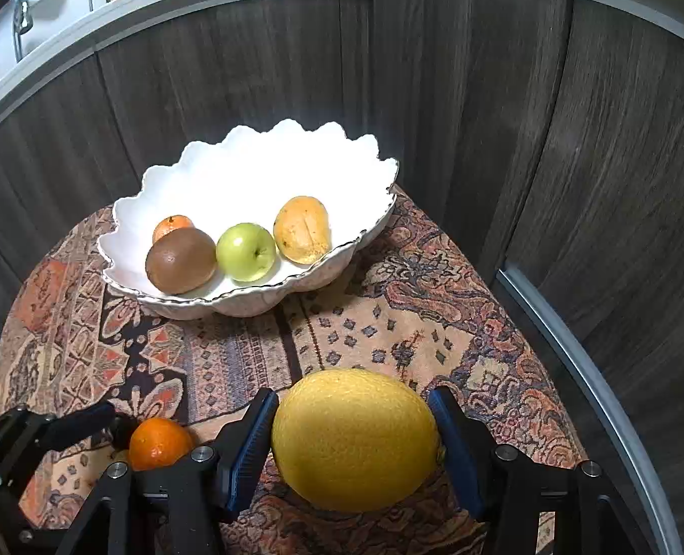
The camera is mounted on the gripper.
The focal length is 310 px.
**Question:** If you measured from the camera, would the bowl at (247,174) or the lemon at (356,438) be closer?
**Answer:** the lemon

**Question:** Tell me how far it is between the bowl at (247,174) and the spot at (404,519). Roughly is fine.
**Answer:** 38 centimetres

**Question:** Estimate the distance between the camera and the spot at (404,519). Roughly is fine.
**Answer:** 13 centimetres

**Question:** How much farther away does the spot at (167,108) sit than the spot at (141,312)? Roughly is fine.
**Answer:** 15 centimetres

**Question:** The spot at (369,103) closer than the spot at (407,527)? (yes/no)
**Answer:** no

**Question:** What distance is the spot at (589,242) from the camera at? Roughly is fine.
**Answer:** 21 centimetres

